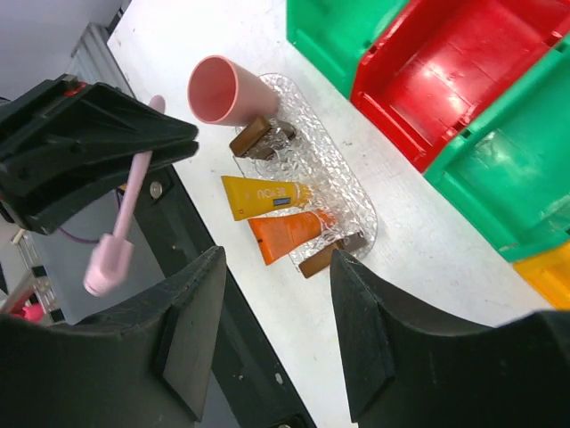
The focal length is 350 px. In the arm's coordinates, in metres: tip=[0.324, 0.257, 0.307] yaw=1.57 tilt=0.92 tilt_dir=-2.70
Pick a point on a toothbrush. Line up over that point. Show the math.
Toothbrush: pixel (108, 269)
Going straight down, the gripper lands at: (406, 214)
Error right in the picture: about -0.095 m
Error up in the picture: about -0.014 m
Picture right, in the arm's axes = (cos(yaw), sin(yaw)) = (cos(1.57), sin(1.57)) = (0.001, 1.000)
Picture up, in the arm's axes = (-sin(yaw), cos(yaw)) = (-1.000, 0.001)
Move = error right * picture right + error up * picture up = -0.095 * (0.001, 1.000) + (-0.014) * (-1.000, 0.001) = (0.014, -0.095) m
New position = tip + move = (0.324, 0.257) + (0.014, -0.095) = (0.338, 0.162) m
Length of the move = sqrt(0.014^2 + (-0.095)^2) = 0.096 m
Lined up already (within 0.02 m)? 0.096 >= 0.02, so no
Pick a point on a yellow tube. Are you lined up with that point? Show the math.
Yellow tube: pixel (252, 196)
Going straight down, the gripper lands at: (406, 214)
Error right in the picture: about -0.127 m
Error up in the picture: about 0.022 m
Picture right, in the arm's axes = (cos(yaw), sin(yaw)) = (cos(1.57), sin(1.57)) = (0.001, 1.000)
Picture up, in the arm's axes = (-sin(yaw), cos(yaw)) = (-1.000, 0.001)
Move = error right * picture right + error up * picture up = -0.127 * (0.001, 1.000) + 0.022 * (-1.000, 0.001) = (-0.022, -0.127) m
New position = tip + move = (0.324, 0.257) + (-0.022, -0.127) = (0.302, 0.130) m
Length of the move = sqrt((-0.022)^2 + (-0.127)^2) = 0.129 m
Lined up (within 0.02 m)? 0.129 >= 0.02, so no
